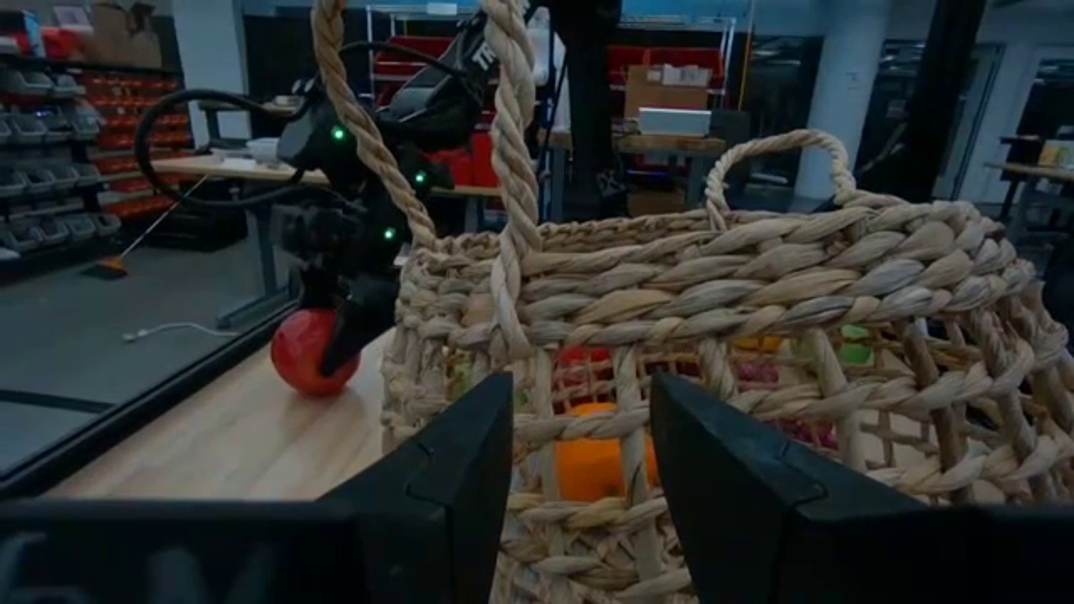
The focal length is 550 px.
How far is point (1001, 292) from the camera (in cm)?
14.4
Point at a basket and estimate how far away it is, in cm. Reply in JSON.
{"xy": [851, 317], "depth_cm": 13.6}
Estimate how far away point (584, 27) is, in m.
0.610
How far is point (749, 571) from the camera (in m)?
0.068
